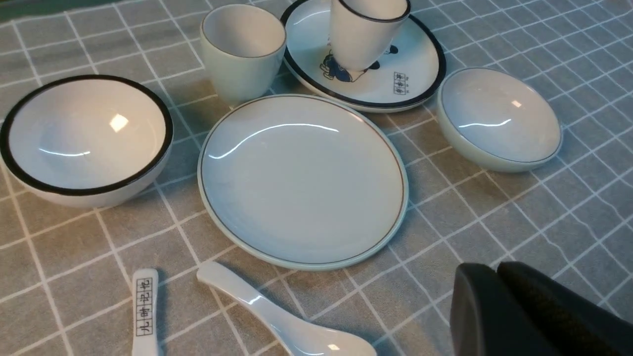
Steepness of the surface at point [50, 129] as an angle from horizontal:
41 deg
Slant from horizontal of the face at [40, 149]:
41 deg
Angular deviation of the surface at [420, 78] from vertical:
66 deg
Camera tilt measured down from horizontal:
54 deg
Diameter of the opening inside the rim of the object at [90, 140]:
10 centimetres
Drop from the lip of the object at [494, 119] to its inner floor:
4 centimetres
